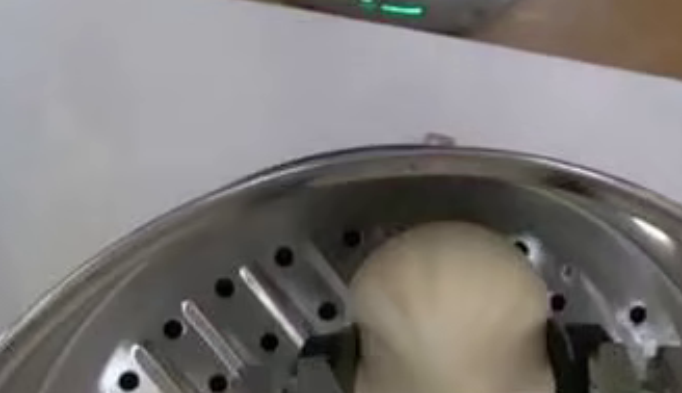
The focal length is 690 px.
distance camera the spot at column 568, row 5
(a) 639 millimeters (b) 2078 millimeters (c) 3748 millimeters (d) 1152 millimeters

(d)

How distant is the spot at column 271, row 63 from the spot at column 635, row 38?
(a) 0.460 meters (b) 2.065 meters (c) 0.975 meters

(c)

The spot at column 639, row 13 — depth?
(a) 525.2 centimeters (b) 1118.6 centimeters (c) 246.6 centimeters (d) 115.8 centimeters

(d)

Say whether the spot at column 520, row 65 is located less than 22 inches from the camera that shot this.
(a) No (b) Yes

(b)

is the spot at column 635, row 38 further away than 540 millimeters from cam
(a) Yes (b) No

(a)

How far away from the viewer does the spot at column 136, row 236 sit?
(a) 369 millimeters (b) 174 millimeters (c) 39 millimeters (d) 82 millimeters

(b)

